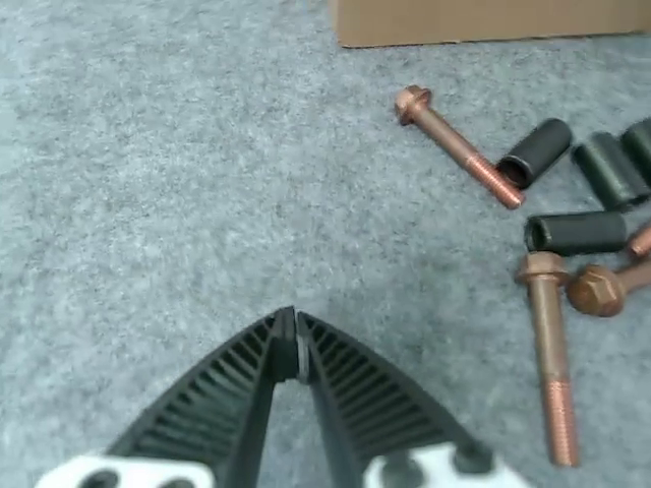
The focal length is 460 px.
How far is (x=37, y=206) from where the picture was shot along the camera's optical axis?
0.649 ft

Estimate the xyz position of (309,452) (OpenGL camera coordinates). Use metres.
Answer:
(-0.005, -0.071, -0.156)

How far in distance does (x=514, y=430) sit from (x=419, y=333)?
0.149 feet

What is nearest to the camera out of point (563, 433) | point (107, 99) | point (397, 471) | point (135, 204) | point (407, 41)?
point (397, 471)

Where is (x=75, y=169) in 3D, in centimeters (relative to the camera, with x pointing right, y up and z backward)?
(-11.2, 3.4, -20.8)

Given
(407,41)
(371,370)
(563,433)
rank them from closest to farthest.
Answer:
(371,370) < (563,433) < (407,41)

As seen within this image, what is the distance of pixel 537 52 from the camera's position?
0.841 feet

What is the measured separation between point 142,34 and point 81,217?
0.12m

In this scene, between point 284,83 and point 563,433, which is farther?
point 284,83

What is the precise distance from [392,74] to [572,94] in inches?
3.72

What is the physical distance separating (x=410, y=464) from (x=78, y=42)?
0.27m

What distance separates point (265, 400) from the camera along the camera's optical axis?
10.6 cm

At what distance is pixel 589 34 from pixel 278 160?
0.20 meters

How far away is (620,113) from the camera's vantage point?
0.773ft

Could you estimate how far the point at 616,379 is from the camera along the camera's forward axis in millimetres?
170

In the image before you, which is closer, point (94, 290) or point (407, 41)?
point (94, 290)

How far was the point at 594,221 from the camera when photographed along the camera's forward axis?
18.4 centimetres

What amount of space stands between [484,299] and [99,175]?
175mm

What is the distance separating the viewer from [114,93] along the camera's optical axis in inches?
9.11

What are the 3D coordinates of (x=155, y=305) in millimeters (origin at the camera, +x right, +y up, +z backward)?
(-66, -24, -179)

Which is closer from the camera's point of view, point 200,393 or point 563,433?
point 200,393

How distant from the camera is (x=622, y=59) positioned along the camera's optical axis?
256mm

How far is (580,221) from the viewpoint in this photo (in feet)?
0.60
